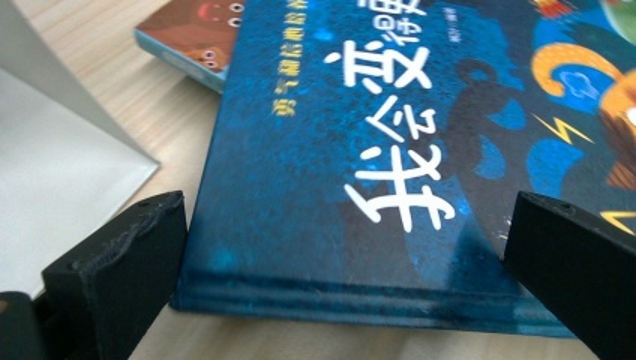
Query: the spot at <446, 75> or the spot at <567, 291> nearer to camera
Return JSON.
Result: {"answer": "spot at <567, 291>"}
Query: Is the spot at <357, 317> further back in the scene than the spot at <548, 65>? Return JSON.
Result: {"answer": false}
Query: Need depth of the spot at <381, 240> from the camera. Give it in centimeters. Return JSON.
Result: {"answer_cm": 8.7}
Query: The spot at <140, 302> — depth, in centimeters? Return JSON.
Result: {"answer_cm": 6.6}
